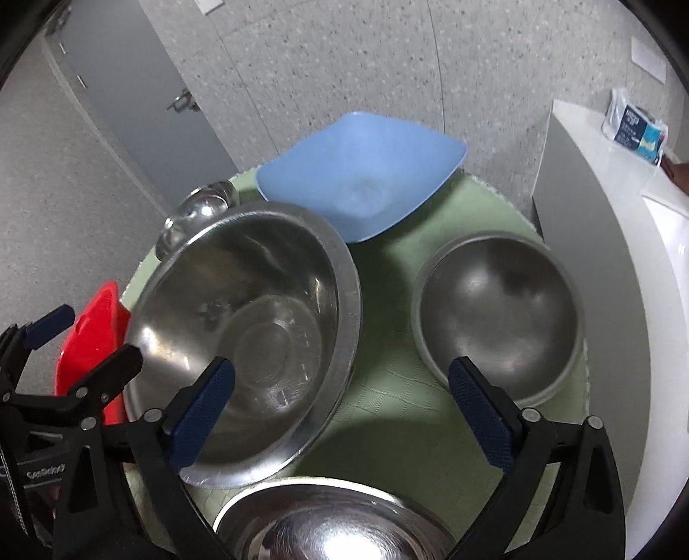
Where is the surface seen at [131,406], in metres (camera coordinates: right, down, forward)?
(-0.161, 0.094, 0.140)

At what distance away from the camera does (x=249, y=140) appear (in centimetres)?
85.0

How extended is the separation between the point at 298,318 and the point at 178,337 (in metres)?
0.112

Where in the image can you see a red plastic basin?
(93, 336)

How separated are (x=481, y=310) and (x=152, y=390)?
10.21 inches

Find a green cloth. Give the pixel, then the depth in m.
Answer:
(388, 414), 0.166 m

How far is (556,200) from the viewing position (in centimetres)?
50.3

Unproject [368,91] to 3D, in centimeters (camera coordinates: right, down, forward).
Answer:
(7.8, -53.4, 59.1)

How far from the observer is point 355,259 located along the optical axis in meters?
0.237

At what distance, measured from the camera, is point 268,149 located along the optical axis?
878 millimetres

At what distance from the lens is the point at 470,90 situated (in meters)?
0.488

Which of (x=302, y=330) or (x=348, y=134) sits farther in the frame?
(x=348, y=134)

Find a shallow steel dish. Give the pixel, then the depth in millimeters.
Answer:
[194,216], 284 millimeters

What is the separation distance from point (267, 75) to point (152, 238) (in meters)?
1.470

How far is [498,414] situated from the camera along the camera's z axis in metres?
0.066

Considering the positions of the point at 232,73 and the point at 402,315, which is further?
the point at 232,73

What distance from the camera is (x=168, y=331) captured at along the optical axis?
0.194 metres

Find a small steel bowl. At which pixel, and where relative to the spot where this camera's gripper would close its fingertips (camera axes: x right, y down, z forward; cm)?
[495, 319], offset (10.9, -1.1, 3.4)

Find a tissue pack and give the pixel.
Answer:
(637, 125)

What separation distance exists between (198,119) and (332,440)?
1212 millimetres

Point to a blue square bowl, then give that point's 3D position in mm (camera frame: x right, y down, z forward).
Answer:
(362, 172), at (25, -129, 289)

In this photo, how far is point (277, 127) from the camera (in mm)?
776
